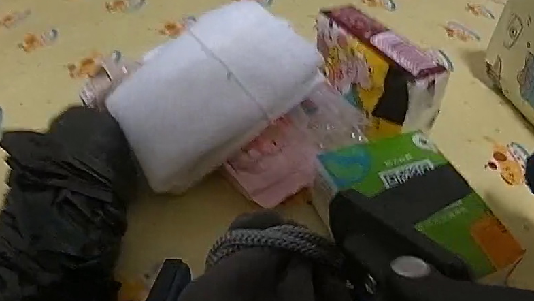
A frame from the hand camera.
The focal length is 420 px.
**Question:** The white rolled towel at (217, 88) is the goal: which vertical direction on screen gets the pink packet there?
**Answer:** Up.

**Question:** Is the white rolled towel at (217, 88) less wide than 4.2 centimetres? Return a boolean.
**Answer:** False

